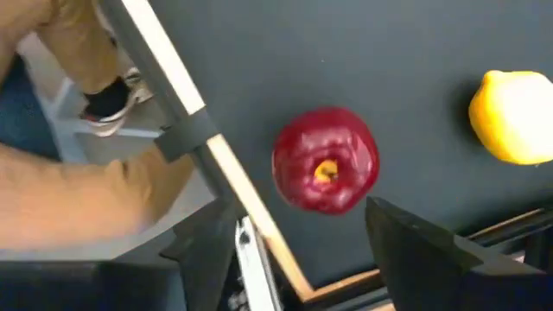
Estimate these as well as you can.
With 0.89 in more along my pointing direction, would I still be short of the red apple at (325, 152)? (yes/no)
Yes.
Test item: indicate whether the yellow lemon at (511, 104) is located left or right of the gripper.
right
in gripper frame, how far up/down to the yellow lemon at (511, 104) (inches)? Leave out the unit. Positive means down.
-1.0
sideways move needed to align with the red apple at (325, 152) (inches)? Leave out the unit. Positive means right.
0.6
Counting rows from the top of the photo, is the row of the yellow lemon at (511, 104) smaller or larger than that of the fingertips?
Smaller.
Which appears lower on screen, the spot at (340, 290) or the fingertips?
The spot at (340, 290).
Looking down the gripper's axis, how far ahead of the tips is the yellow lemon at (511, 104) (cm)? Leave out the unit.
8.5
